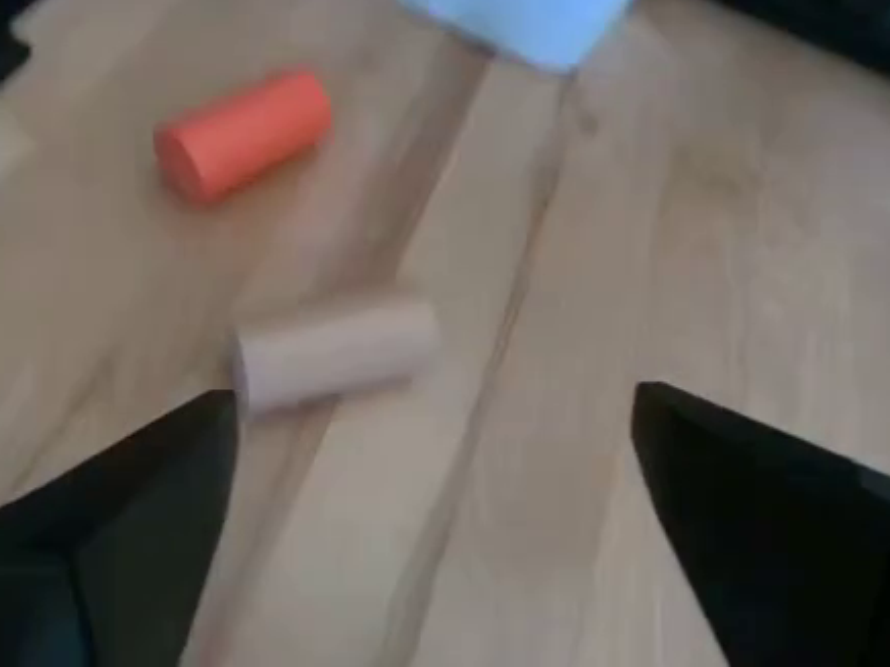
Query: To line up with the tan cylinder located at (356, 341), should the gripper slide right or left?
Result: left
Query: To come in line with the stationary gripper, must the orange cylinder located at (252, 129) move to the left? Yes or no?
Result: no
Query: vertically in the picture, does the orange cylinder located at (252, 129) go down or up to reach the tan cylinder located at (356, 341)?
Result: down
